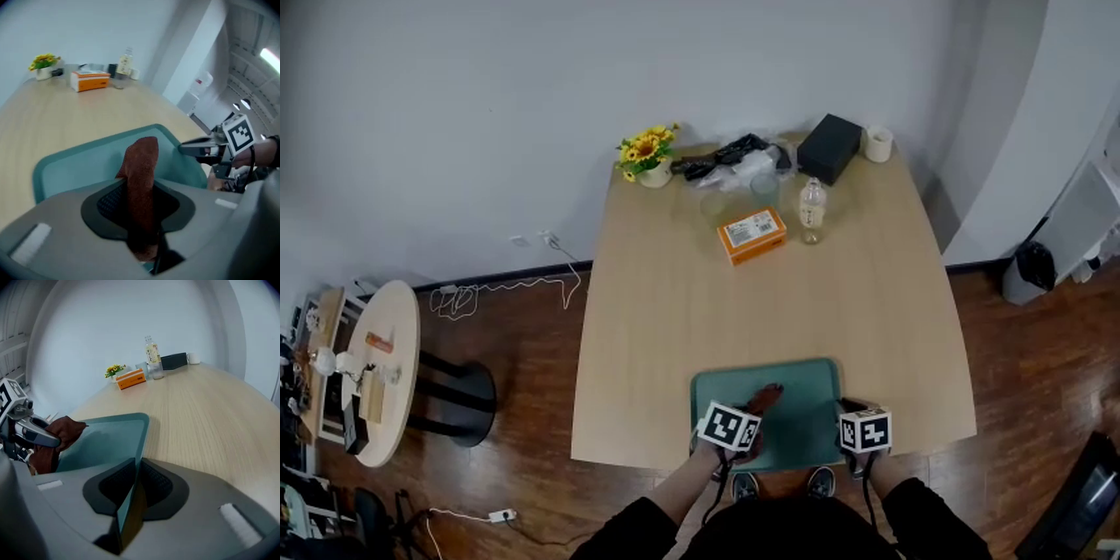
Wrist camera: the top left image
The additional distance from the camera to the spot at pixel (x=207, y=124), beyond the tray seen at (x=77, y=161), is 315.8 cm.
Of the cloth seen at (x=142, y=164) and the spot at pixel (x=99, y=118), the camera is closer to the cloth seen at (x=142, y=164).
The spot at pixel (x=203, y=145) appears at a camera distance of 17.7 cm.
The photo places the spot at pixel (x=98, y=66) at a depth of 33.3 cm.
The camera is separated from the spot at pixel (x=121, y=138) by 19.7 cm.
